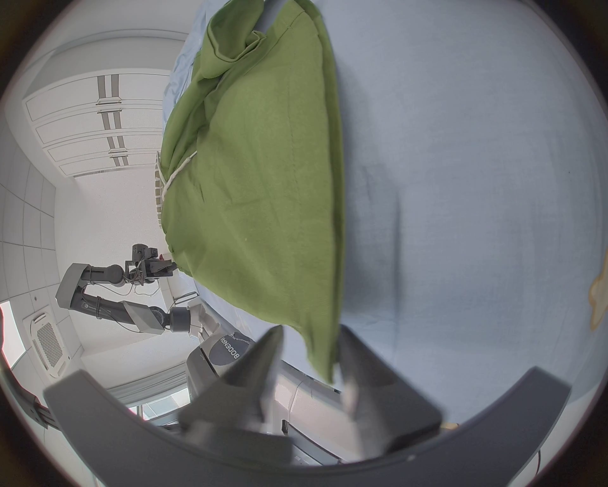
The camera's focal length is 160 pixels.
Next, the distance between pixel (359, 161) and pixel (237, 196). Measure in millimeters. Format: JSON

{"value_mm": 103}

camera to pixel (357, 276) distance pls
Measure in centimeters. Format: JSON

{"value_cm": 8.6}

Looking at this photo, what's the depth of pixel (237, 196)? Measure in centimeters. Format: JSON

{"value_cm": 13.2}

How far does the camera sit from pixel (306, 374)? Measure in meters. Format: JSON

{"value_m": 0.149}

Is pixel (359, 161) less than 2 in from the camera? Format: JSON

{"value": false}

